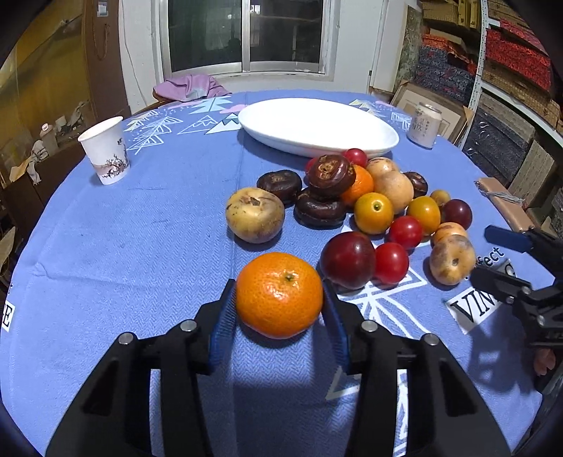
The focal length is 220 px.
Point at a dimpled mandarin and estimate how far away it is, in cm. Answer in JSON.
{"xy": [279, 295], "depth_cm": 9.5}
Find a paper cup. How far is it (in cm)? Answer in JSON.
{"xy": [105, 150], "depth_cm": 20.2}
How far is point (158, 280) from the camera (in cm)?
14.5
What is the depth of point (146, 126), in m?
0.386
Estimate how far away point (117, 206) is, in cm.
20.2
